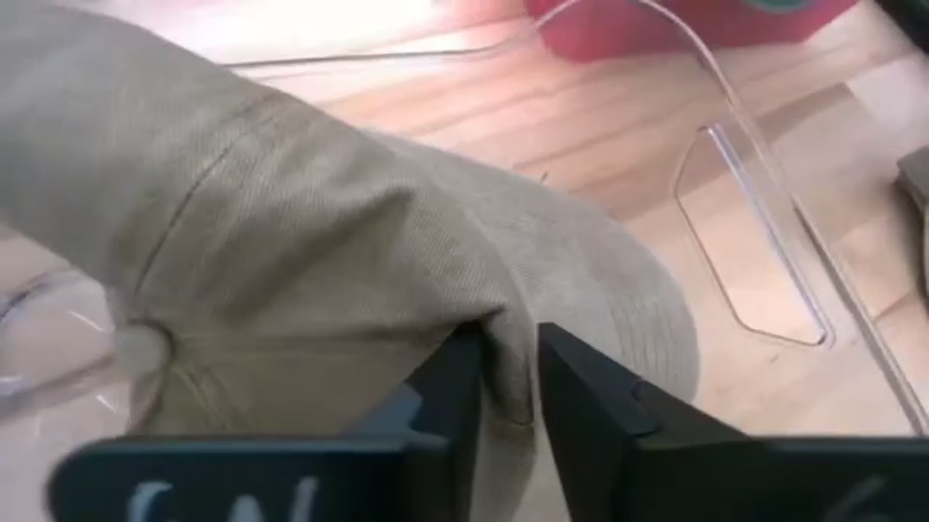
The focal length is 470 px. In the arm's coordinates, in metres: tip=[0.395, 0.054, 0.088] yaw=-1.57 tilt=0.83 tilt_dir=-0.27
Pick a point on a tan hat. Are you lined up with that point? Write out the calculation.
Tan hat: at (365, 276)
Going straight down, the gripper lands at: (511, 347)
Error right in the picture ≈ -0.035 m
Error up in the picture ≈ 0.015 m
Picture right, in the arm's axes = (cos(yaw), sin(yaw)) = (cos(-1.57), sin(-1.57)) = (0.001, -1.000)
Picture up, in the arm's axes = (-sin(yaw), cos(yaw)) = (1.000, 0.001)
Move = error right × picture right + error up × picture up = -0.035 × (0.001, -1.000) + 0.015 × (1.000, 0.001) = (0.015, 0.035) m
Goal = tip + move = (0.395, 0.054) + (0.015, 0.035) = (0.410, 0.089) m
Length of the move = √(0.015² + 0.035²) = 0.038 m
Lined up (within 0.02 m)? 0.038 ≥ 0.02, so no
